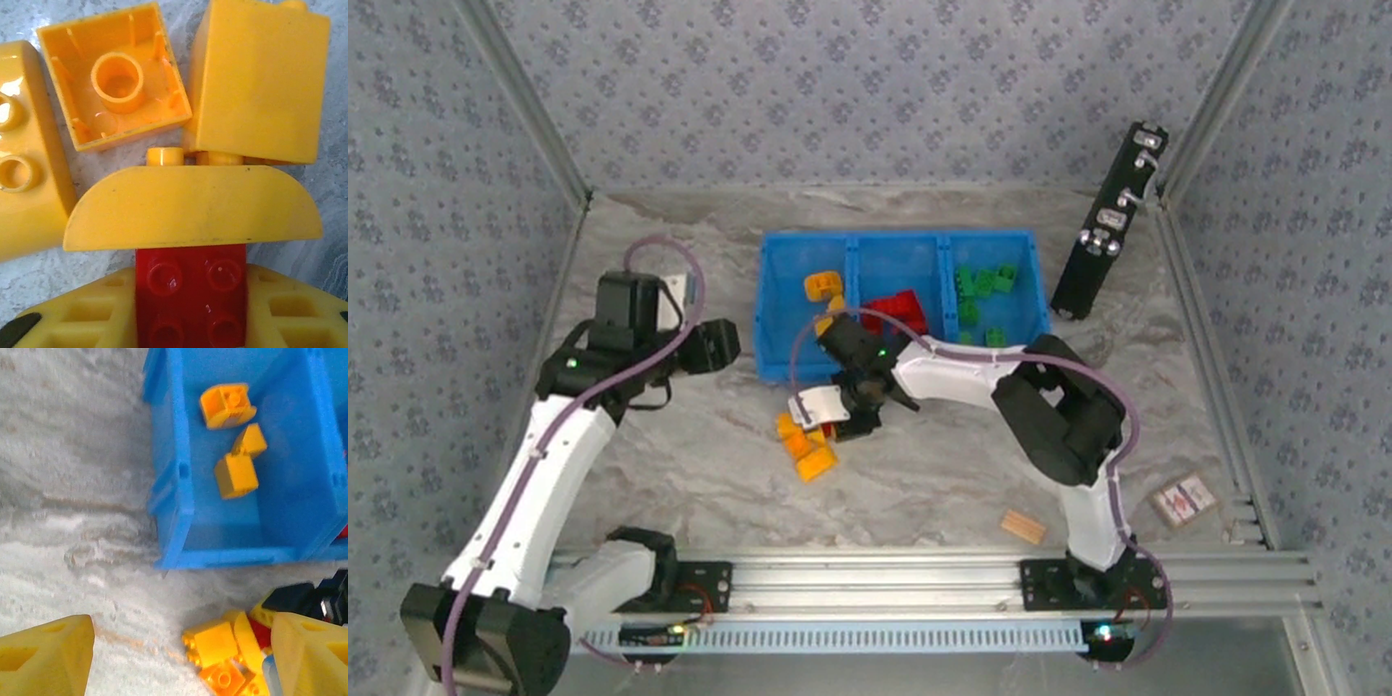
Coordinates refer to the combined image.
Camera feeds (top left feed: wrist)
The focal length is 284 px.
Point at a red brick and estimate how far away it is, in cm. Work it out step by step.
Location: (191, 290)
Endpoints: (135, 296), (247, 296)
Size in pixels = 247 - 135 = 112 px
True size ~ 2.9 cm
Distance = focal length * true size / size in pixels = 284 * 2.9 / 112 = 7.4 cm
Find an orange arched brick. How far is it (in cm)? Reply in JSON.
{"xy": [193, 206], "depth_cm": 6.7}
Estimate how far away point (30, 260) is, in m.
0.091
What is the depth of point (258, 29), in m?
0.069
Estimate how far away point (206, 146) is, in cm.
6.8
